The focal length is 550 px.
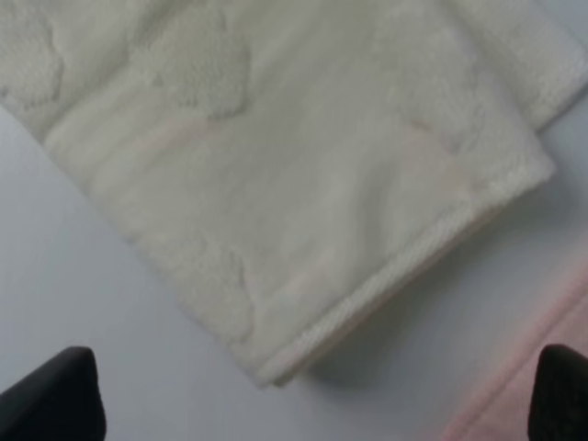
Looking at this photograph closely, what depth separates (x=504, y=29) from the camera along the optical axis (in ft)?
0.499

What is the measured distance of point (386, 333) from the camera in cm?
17.3

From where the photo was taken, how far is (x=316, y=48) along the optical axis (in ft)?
0.533

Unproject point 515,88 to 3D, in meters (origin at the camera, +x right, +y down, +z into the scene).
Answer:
(0.061, -0.037, 0.153)

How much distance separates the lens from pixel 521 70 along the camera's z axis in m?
0.152

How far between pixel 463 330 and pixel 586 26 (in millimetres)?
90

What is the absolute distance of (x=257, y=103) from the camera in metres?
0.168

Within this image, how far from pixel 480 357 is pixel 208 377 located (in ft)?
0.289

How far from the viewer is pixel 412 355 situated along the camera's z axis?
0.563ft

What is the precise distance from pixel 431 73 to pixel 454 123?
1.6 cm

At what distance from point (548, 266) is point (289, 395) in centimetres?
9.0

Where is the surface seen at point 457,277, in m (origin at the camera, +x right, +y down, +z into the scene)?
(0.049, 0.016, 0.165)

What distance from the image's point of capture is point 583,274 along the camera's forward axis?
155 millimetres

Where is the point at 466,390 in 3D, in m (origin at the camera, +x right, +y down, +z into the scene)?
(0.053, 0.050, 0.169)

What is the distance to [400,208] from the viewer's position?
0.165m

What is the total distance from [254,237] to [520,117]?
0.276 feet

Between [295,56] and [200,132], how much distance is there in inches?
1.44

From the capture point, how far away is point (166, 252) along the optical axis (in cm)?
17.8
